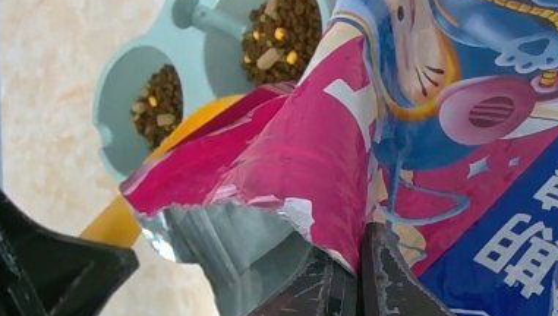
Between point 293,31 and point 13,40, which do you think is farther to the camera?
point 13,40

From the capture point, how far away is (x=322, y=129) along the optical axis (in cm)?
13.8

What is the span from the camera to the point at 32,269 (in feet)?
1.061

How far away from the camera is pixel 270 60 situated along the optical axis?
51.5 centimetres

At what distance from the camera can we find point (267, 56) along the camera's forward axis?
0.513m

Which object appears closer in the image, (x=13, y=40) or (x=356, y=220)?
(x=356, y=220)

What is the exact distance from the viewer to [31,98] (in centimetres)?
80.3

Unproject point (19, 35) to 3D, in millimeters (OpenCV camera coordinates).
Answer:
(-311, -150, 825)

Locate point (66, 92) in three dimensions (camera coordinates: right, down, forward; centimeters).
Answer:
(-23.5, -7.4, 75.8)

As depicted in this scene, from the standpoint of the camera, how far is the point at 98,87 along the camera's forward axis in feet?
2.086

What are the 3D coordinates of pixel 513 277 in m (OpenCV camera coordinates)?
(0.063, 0.032, 0.163)

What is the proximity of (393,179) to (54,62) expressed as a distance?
683mm

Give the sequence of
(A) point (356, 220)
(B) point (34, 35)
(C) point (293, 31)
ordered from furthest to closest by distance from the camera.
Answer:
(B) point (34, 35) > (C) point (293, 31) > (A) point (356, 220)

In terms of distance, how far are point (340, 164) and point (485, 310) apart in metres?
0.061

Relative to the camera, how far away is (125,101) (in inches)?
25.46

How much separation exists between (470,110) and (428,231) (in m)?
0.041

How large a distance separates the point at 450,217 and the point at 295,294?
0.083m

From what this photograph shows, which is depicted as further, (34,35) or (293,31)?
(34,35)

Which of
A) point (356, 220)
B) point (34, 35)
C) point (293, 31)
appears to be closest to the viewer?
point (356, 220)

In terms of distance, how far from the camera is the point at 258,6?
1.792ft

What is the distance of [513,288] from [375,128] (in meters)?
0.057

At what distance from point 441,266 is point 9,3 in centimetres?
80.8

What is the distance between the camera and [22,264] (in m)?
0.309
